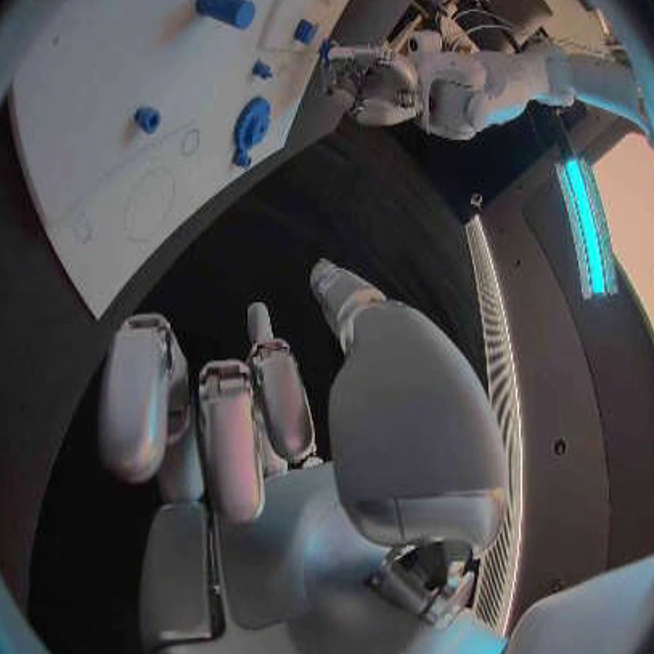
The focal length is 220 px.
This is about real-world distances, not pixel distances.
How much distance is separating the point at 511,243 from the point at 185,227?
243.5 cm

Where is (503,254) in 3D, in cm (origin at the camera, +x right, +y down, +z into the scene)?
(168.4, -57.3, 163.5)

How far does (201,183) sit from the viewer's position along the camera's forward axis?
8.67 inches

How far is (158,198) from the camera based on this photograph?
0.16m

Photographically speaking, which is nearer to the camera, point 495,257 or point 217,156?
point 217,156

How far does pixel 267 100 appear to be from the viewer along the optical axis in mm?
229

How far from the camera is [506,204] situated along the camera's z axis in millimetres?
1804

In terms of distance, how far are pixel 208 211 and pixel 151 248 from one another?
0.13m

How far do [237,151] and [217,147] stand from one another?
0.04m

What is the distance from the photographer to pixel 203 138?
0.569 ft

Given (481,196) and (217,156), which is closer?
(217,156)

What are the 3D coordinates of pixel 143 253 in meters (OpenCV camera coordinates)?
(-0.201, -0.068, 0.184)

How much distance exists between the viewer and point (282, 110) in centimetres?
27.8

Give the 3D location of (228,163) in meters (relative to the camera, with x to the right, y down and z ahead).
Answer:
(-0.132, -0.181, 0.248)

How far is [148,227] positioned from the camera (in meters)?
0.17

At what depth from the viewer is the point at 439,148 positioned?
1.91 meters

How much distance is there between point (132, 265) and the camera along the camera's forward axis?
17.5cm

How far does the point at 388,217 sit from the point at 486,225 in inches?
69.02

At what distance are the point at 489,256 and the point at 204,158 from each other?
2.42 metres

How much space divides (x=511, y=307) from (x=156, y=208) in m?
2.04
